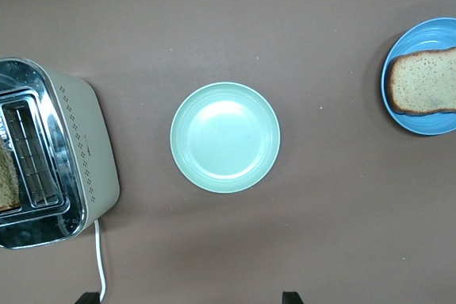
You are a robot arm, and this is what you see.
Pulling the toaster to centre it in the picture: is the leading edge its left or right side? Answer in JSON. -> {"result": "right"}
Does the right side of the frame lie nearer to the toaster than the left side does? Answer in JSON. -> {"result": "no"}
